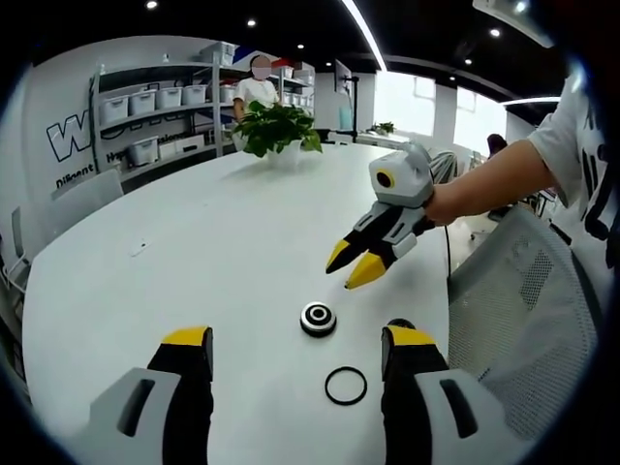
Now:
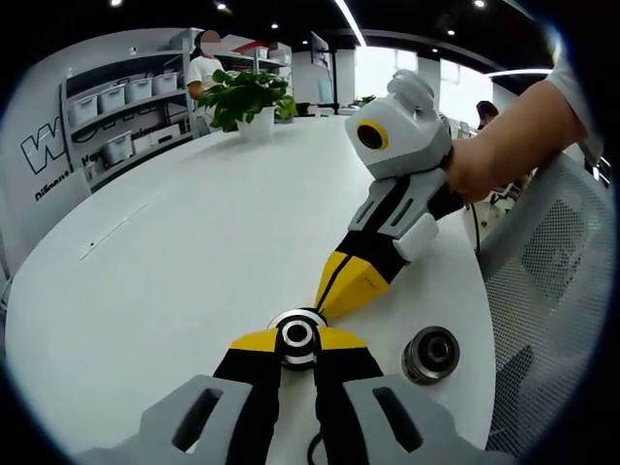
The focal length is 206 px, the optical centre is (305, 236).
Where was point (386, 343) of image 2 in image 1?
[372, 326]
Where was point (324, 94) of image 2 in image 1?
[344, 121]
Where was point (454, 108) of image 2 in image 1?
[468, 137]
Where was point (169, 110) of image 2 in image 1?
[194, 120]
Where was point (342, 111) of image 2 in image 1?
[360, 138]
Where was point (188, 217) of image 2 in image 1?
[237, 235]
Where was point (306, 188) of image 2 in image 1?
[327, 222]
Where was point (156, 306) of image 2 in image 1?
[222, 297]
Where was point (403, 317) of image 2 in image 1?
[384, 313]
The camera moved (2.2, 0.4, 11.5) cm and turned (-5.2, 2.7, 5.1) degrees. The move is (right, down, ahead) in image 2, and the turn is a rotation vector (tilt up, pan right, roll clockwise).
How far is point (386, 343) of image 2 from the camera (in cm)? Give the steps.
Match in image 1: (372, 326)
Lens distortion: too large to triangulate
Depth by eye ≈ 12.9 cm
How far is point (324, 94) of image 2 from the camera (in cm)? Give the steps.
Match in image 1: (344, 121)
Lens distortion: too large to triangulate
Depth by eye ≈ 164.7 cm
